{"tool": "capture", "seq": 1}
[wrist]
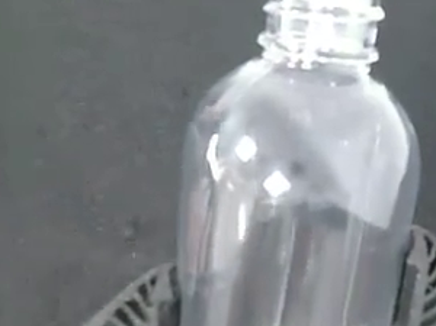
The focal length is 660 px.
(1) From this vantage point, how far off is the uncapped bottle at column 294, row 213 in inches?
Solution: about 4.3 in
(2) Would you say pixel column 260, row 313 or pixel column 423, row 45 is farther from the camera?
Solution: pixel column 423, row 45
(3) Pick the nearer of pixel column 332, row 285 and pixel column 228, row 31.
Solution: pixel column 332, row 285
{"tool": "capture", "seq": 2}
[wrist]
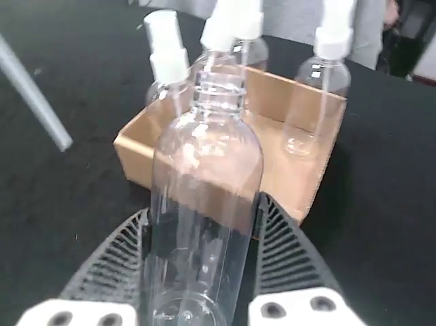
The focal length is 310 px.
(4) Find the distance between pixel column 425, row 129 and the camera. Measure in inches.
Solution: about 12.7 in
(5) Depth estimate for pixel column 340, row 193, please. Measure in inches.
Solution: about 10.7 in
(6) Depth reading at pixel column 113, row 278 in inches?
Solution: about 3.7 in
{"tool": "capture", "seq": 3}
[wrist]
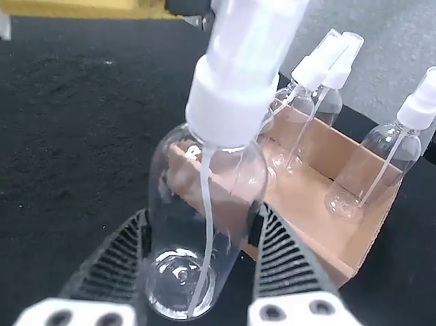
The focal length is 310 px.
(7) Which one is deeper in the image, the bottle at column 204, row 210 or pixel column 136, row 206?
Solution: pixel column 136, row 206
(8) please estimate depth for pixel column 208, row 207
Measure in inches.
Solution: about 4.2 in
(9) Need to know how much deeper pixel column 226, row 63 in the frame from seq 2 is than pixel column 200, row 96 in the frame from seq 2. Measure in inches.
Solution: about 5.5 in
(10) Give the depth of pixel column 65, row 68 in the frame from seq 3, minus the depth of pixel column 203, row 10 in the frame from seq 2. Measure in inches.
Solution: -7.3 in
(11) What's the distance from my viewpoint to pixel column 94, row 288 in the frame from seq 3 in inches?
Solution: about 3.4 in
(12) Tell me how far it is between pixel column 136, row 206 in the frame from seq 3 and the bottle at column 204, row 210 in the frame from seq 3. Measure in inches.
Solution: about 6.2 in
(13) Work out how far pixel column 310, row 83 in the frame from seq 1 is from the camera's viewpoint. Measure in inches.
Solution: about 4.3 in
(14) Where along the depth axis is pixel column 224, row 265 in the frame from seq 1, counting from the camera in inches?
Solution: about 4.6 in
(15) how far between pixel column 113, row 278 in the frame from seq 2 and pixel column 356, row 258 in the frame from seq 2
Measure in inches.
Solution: about 7.9 in
